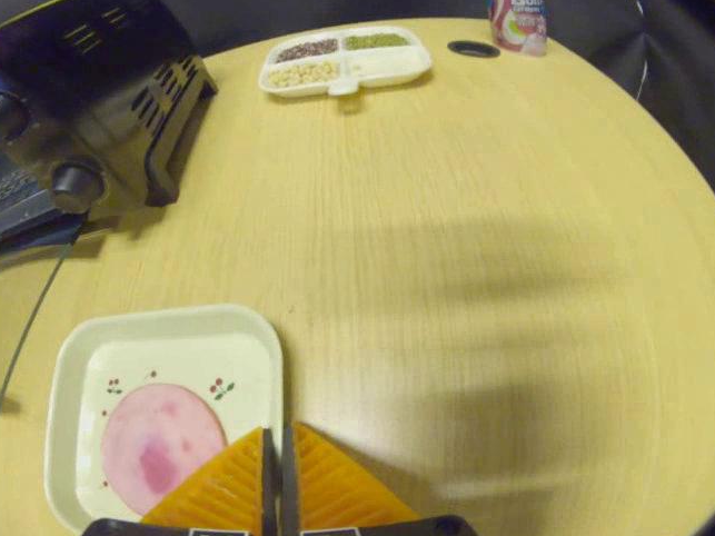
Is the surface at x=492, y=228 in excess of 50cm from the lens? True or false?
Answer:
False.
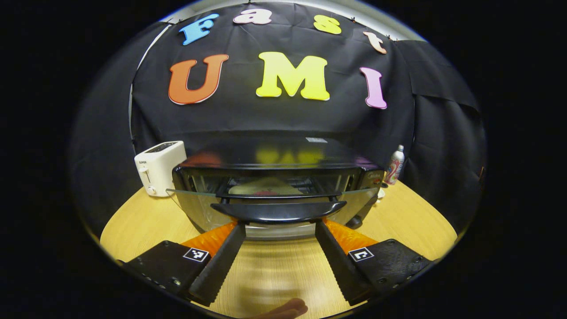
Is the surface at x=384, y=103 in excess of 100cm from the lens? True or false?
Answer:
False.
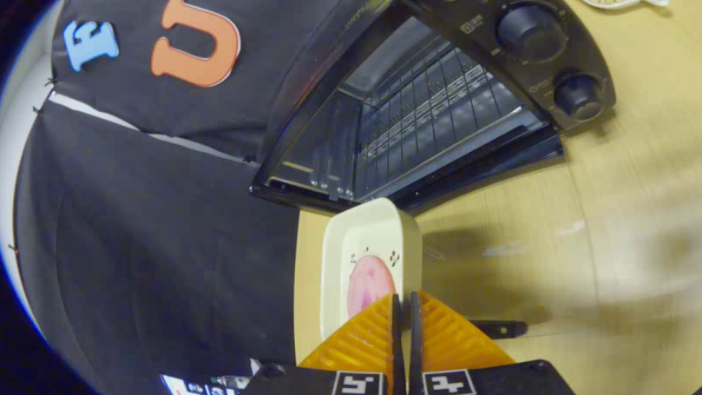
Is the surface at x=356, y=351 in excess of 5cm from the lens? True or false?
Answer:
True.
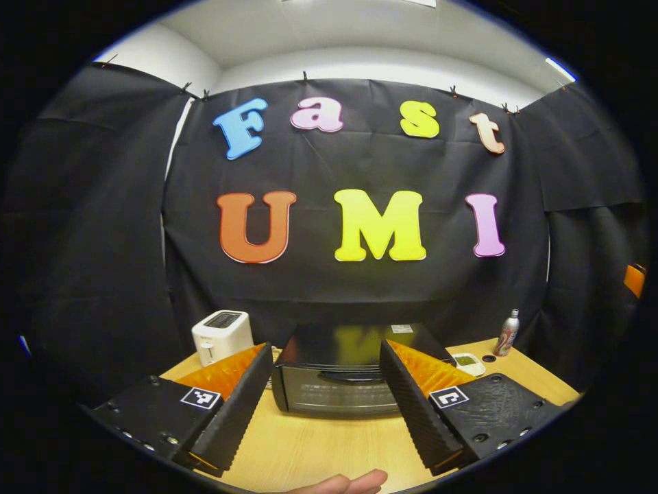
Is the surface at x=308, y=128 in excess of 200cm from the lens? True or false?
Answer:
False.
